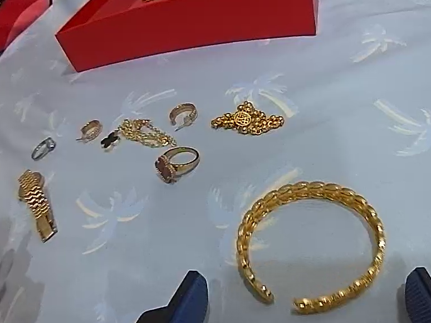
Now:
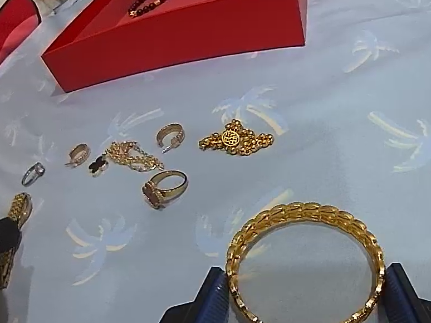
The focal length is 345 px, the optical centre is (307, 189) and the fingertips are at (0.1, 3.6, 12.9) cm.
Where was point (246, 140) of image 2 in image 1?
[257, 121]
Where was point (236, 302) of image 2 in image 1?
[245, 275]
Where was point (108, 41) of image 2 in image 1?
[121, 24]
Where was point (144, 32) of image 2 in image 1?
[157, 16]
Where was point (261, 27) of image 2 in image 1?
[273, 15]
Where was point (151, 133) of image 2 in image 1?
[164, 111]
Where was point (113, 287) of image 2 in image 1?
[122, 257]
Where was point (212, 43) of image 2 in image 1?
[225, 29]
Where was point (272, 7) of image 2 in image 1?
out of view
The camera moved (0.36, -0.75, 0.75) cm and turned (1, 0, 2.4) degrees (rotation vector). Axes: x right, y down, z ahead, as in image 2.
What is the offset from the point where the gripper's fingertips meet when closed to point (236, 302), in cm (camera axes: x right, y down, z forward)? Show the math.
Match in image 1: (245, 275)
Lens distortion: too large to triangulate
Estimated depth ≈ 12.0 cm
Right of the camera ≈ -2.6 cm
Down from the camera ≈ 4.1 cm
From the fingertips = (right, down, depth) − fingertips = (-2.6, 4.1, 12.0) − (0.1, 3.6, 12.9) = (-2.7, 0.5, -0.9) cm
Between the fingers? maybe
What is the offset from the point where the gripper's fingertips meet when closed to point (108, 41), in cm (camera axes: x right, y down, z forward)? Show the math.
Match in image 1: (121, 24)
Lens distortion: too large to triangulate
Estimated depth ≈ 22.6 cm
Right of the camera ≈ -16.0 cm
Down from the camera ≈ -11.9 cm
From the fingertips = (right, down, depth) − fingertips = (-16.0, -11.9, 22.6) − (0.1, 3.6, 12.9) = (-16.1, -15.5, 9.7) cm
Between the fingers? no
